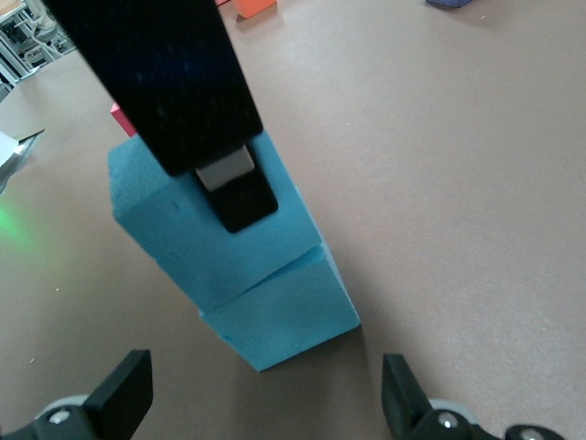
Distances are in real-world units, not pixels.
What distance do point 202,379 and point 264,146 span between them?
0.503 ft

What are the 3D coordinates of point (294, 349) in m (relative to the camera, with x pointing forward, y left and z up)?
(0.208, -0.001, -0.068)

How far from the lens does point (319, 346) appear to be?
0.690ft

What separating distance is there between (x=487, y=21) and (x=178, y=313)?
37.8 cm

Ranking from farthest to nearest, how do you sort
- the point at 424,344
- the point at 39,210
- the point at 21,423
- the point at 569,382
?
the point at 39,210 → the point at 21,423 → the point at 424,344 → the point at 569,382

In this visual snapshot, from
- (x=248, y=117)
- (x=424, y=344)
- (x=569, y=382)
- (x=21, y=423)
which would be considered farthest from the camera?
(x=21, y=423)

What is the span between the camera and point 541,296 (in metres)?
0.183

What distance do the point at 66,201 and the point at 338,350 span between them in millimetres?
396

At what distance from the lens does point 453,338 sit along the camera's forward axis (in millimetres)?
185

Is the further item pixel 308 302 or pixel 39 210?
pixel 39 210

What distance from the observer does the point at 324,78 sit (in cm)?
41.7

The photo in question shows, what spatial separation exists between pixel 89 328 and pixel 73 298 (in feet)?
0.157

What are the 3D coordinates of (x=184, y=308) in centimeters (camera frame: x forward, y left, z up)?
(26.8, 7.4, -6.1)

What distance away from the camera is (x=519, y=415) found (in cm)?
15.5

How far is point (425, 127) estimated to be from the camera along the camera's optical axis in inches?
11.77

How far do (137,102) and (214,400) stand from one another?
0.172 meters

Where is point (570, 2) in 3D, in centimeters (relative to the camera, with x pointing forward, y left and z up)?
(33.8, -24.3, 19.0)

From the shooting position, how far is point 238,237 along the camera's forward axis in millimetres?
152

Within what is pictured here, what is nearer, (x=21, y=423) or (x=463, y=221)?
(x=463, y=221)

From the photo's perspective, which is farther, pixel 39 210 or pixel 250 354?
pixel 39 210

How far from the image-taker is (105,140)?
1.785 feet

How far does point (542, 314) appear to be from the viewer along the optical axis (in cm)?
17.7

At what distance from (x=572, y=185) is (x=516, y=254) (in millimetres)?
57
